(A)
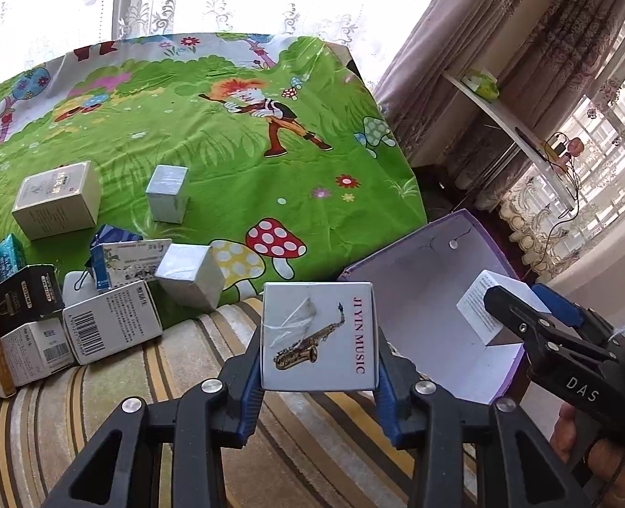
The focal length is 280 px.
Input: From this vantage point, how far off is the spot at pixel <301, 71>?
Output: 482mm
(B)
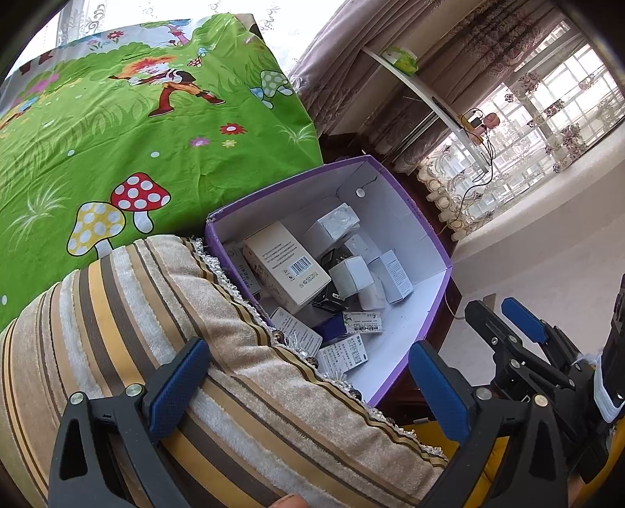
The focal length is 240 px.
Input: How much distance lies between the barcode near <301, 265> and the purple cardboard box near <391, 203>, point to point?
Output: 229mm
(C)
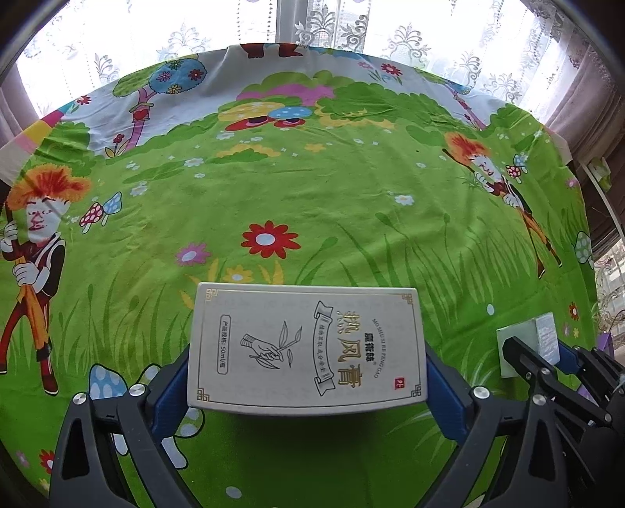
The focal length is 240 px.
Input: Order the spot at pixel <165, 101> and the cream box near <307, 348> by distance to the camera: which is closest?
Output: The cream box near <307, 348>
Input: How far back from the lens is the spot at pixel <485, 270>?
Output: 177mm
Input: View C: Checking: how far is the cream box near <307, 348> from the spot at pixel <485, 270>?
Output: 188mm
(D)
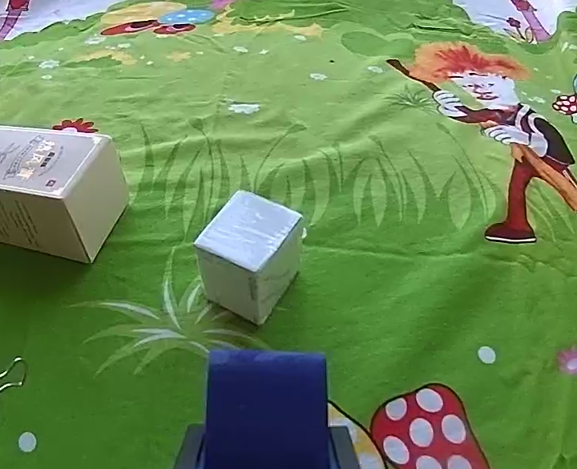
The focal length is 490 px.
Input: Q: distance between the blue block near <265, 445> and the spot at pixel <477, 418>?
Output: 150mm
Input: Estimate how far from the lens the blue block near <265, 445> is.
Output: 100mm
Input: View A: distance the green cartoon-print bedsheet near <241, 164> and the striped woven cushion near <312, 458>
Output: 323mm
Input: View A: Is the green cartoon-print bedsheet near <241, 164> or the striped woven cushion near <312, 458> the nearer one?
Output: The striped woven cushion
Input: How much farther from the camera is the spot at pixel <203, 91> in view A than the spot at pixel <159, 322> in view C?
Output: 277mm
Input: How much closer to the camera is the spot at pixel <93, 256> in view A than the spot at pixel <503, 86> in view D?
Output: 245mm
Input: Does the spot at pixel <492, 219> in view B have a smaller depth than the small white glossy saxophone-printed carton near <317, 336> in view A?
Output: No
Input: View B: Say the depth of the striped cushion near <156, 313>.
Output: 101mm
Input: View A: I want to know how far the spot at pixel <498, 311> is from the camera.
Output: 142mm
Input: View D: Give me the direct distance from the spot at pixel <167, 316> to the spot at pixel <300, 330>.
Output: 66mm
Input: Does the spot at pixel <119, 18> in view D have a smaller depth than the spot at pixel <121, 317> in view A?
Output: No
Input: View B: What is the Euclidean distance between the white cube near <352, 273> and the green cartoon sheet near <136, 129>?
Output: 327mm
